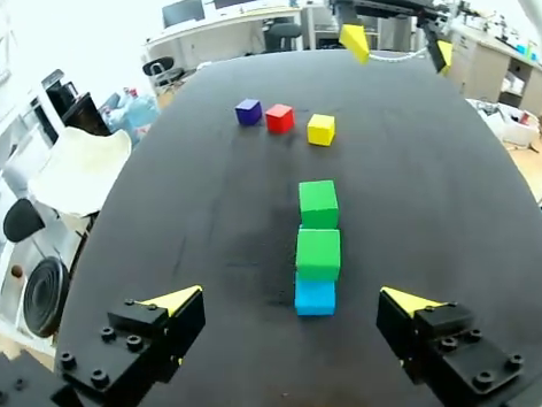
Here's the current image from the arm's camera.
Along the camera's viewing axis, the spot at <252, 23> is 94.3 inches out.
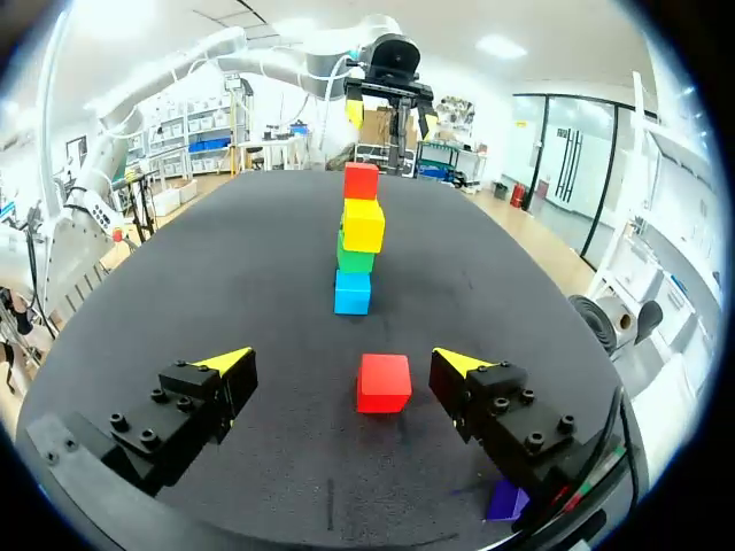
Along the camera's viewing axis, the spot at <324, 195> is 19.8 inches out.
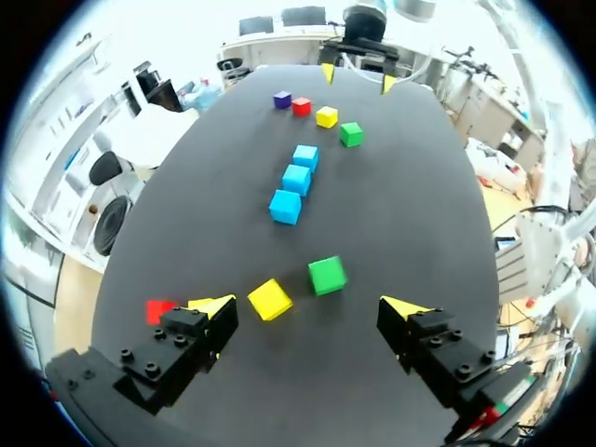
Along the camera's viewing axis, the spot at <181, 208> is 10.7 inches out.
